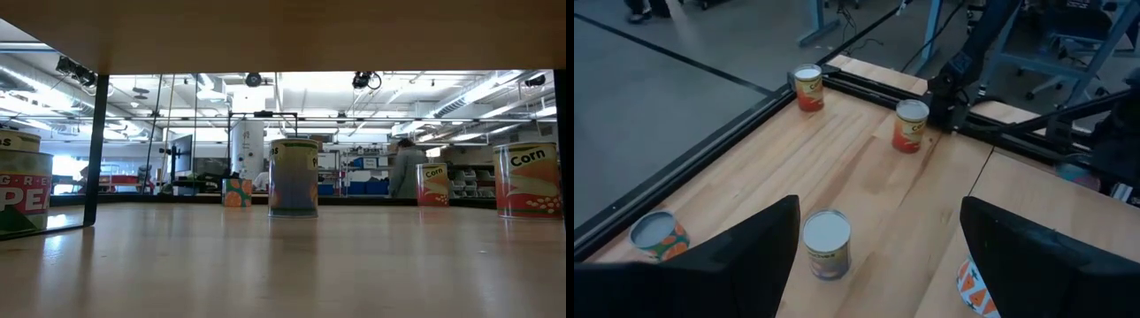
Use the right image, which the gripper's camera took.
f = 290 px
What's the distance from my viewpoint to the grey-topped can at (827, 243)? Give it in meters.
About 0.385 meters

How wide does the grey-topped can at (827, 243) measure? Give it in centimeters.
About 6.0 centimeters

